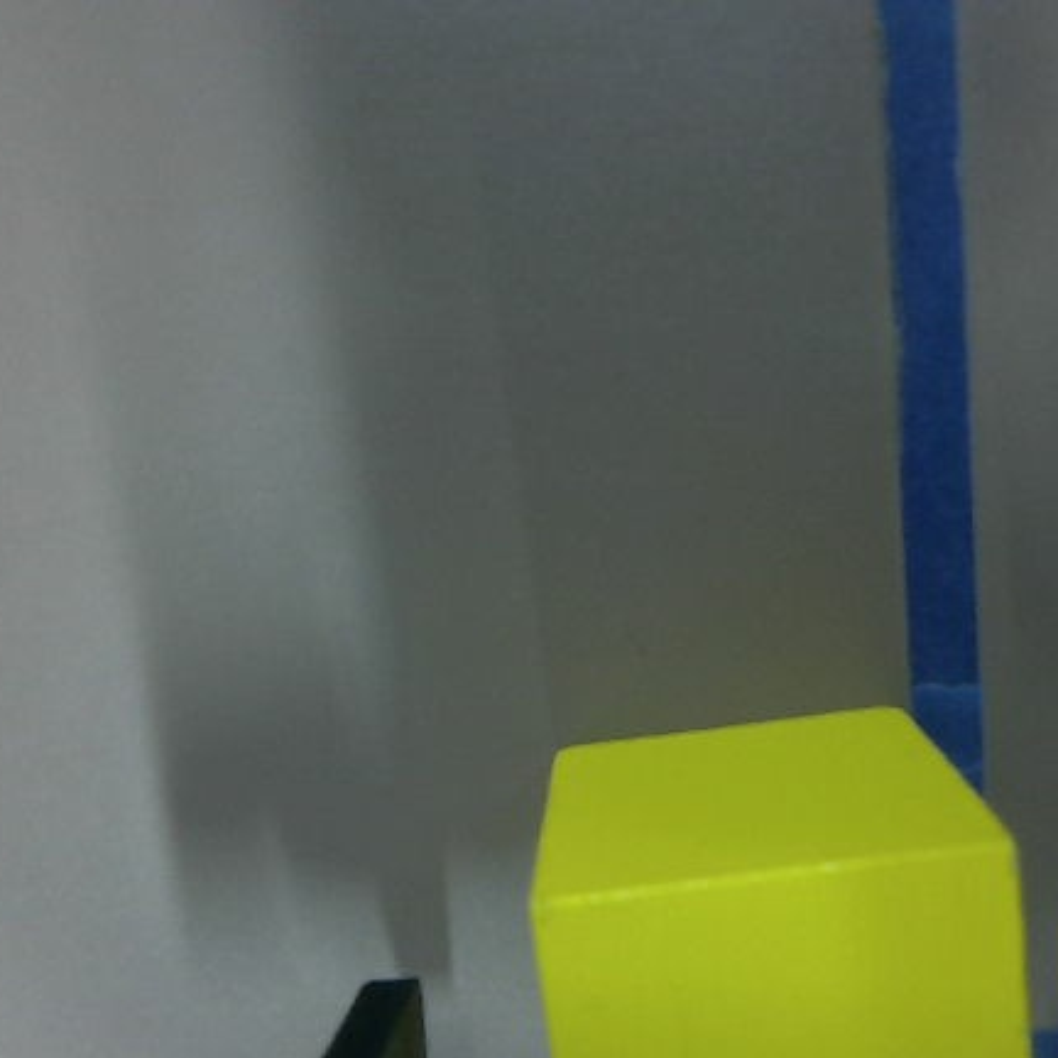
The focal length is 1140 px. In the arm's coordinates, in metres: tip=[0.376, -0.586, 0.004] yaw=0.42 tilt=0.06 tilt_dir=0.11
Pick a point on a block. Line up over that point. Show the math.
Block: at (780, 907)
Where the gripper would land: (754, 967)
Offset right in the picture ≈ -0.004 m
Offset up in the picture ≈ 0.031 m
Picture right, in the arm's axes = (cos(yaw), sin(yaw)) = (cos(0.42), sin(0.42)) = (0.913, 0.408)
Picture up, in the arm's axes = (-sin(yaw), cos(yaw)) = (-0.408, 0.913)
Move = offset right × picture right + offset up × picture up = -0.004 × (0.913, 0.408) + 0.031 × (-0.408, 0.913) = (-0.016, 0.027) m
New position = tip + move = (0.376, -0.586) + (-0.016, 0.027) = (0.360, -0.559) m
Distance to move = √((-0.016)² + 0.027²) = 0.031 m
Lined up to begin with (within 0.02 m)? 0.031 ≥ 0.02, so no
